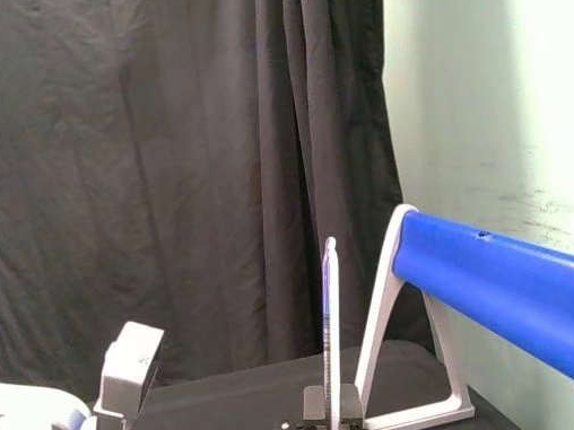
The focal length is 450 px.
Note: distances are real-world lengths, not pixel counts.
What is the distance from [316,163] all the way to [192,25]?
0.524m

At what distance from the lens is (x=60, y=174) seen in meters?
1.251

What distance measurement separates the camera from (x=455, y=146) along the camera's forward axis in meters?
1.037

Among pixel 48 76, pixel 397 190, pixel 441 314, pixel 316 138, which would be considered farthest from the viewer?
pixel 48 76

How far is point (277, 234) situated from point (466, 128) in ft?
1.602

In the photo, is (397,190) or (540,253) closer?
(540,253)

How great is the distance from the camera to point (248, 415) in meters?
0.592

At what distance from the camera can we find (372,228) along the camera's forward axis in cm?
98.2

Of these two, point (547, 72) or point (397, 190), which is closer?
point (547, 72)

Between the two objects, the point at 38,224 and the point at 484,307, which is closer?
the point at 484,307

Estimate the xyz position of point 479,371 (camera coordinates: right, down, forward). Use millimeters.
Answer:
(472, 385, 1049)

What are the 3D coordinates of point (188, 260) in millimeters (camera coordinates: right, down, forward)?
(-269, 125, 1223)

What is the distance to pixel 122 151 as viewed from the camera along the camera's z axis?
3.977ft

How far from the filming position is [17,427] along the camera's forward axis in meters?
0.335

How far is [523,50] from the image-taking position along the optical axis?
785 millimetres

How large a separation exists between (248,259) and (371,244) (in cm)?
33.2

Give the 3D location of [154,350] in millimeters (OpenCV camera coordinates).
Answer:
(-78, 80, 260)

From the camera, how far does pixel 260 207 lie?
1113 mm

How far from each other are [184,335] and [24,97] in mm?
781

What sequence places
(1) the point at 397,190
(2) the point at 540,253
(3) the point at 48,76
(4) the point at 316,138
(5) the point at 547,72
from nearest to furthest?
(2) the point at 540,253, (5) the point at 547,72, (4) the point at 316,138, (1) the point at 397,190, (3) the point at 48,76

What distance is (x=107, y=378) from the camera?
242 mm

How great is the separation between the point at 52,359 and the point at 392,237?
126.4 cm

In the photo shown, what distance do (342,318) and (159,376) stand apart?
662mm
